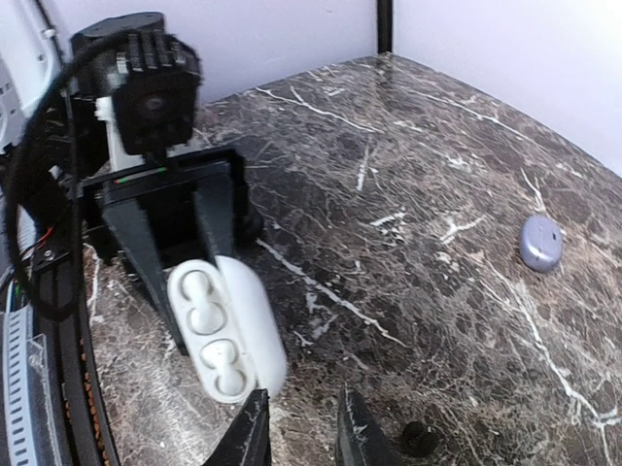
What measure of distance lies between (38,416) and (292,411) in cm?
23.6

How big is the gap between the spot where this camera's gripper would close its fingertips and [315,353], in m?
0.157

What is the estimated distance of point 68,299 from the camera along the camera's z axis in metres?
0.297

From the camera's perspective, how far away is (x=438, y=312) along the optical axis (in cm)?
25.7

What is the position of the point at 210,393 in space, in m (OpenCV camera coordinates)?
(-0.040, 0.070, 0.131)

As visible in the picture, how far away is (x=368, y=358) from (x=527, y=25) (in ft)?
1.927

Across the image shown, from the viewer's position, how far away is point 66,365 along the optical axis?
0.805 ft

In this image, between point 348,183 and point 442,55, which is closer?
point 348,183

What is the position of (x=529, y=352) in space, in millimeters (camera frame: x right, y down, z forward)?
(187, 98, 217)

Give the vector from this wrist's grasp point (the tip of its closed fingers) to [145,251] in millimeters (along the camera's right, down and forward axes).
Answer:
(-74, -43, 51)

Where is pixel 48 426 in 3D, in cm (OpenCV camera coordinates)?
(-22.3, 17.0, 19.9)

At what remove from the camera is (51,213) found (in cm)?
35.8

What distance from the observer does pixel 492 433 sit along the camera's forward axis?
7.18 inches

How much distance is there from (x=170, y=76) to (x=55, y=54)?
18.5 cm

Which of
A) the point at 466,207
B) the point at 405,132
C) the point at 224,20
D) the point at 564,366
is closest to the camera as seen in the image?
the point at 564,366

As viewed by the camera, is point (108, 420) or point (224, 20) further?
point (224, 20)

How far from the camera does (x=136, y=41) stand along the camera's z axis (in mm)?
100

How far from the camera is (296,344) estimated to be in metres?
0.253

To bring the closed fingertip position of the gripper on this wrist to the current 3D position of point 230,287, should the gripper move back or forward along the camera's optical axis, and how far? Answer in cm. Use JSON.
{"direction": "forward", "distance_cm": 3.6}

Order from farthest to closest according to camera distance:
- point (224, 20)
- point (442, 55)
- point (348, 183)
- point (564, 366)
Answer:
point (442, 55)
point (224, 20)
point (348, 183)
point (564, 366)

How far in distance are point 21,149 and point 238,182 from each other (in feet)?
0.412

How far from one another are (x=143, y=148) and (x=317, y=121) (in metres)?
0.384

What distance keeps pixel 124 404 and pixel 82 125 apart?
8.81 inches

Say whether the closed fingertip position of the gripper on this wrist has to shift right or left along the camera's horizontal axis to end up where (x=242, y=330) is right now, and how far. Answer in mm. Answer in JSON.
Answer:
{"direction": "left", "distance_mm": 24}

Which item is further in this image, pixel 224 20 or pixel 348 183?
pixel 224 20

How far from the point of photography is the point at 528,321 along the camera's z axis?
235 mm

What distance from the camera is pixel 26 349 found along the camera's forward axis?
0.251 metres
